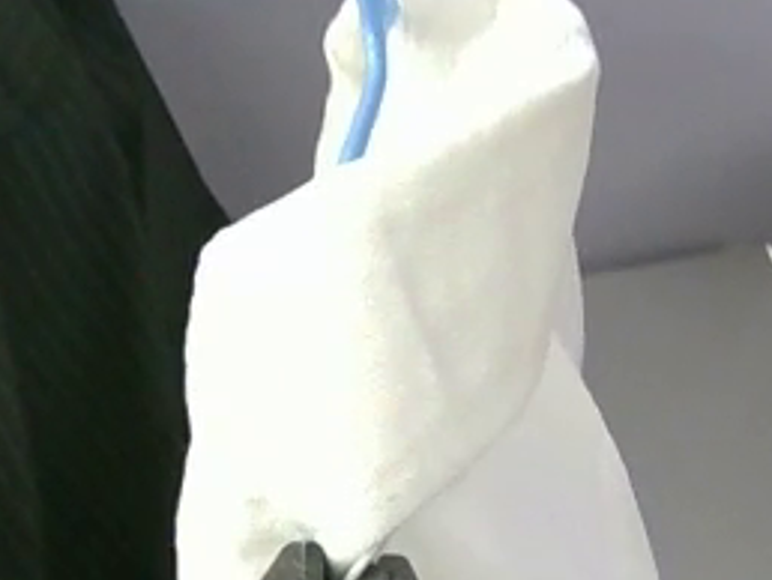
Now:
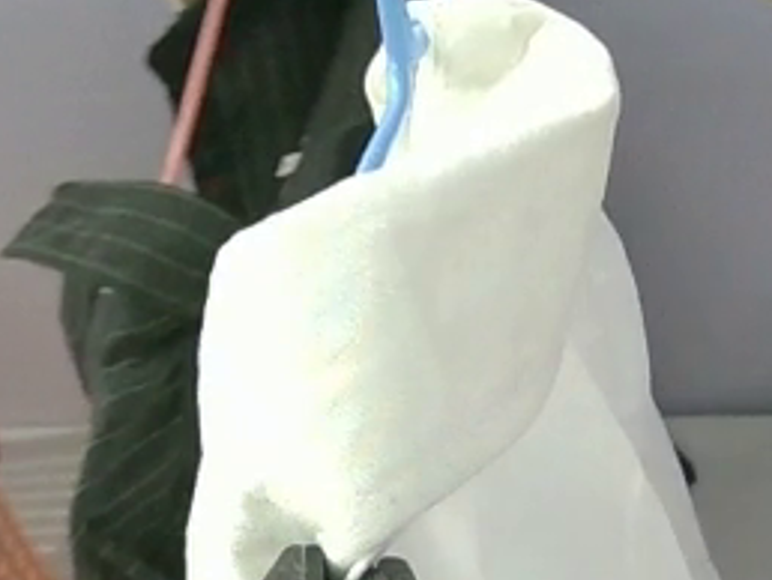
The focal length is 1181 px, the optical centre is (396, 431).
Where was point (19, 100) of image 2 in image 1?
out of view
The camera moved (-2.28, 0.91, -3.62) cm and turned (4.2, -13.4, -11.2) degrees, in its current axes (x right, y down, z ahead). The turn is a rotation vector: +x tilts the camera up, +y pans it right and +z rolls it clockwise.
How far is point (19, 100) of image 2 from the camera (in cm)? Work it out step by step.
Match in image 1: out of view, so can't triangulate
Depth by eye ≈ 74.0 cm
